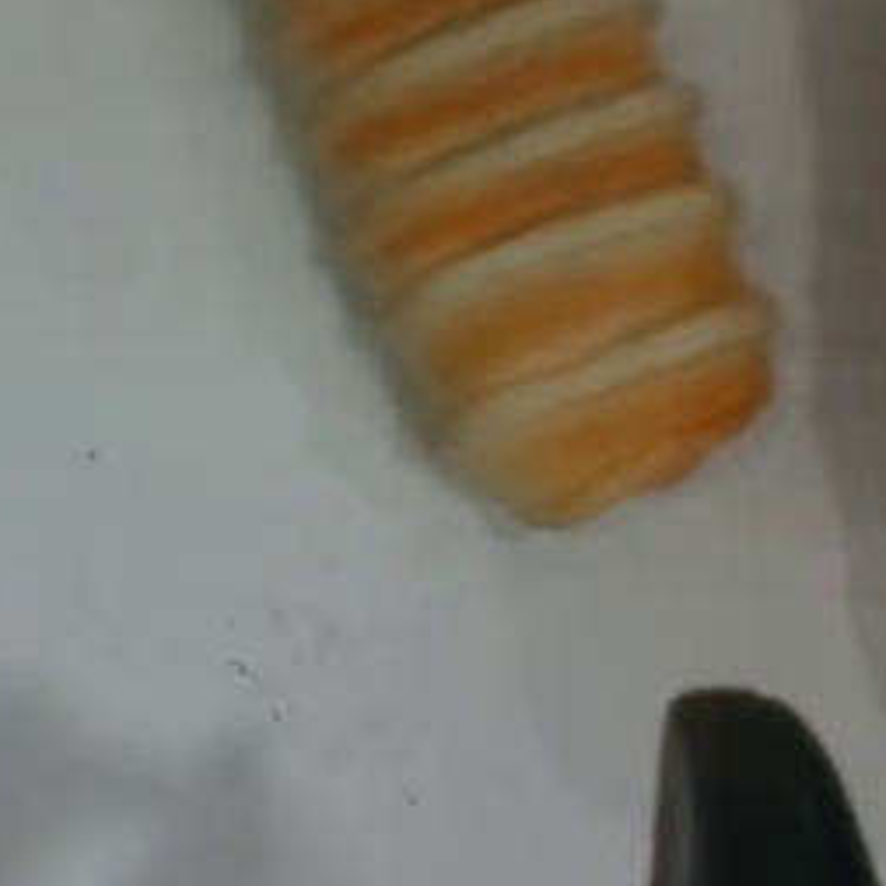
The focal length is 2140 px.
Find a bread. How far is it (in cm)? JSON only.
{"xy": [537, 225], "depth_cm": 30.0}
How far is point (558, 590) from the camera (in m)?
0.32
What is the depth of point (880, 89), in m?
0.36
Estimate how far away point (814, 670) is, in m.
0.33
